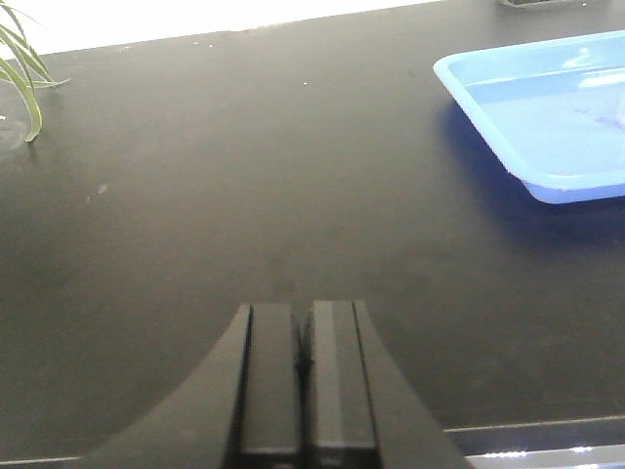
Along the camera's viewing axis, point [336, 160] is 42cm out.
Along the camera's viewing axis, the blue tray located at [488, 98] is 47cm out.
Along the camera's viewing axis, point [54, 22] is 82cm out.
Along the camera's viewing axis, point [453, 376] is 24cm out.
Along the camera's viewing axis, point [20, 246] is 38cm out.
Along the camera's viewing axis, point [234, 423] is 7cm out.
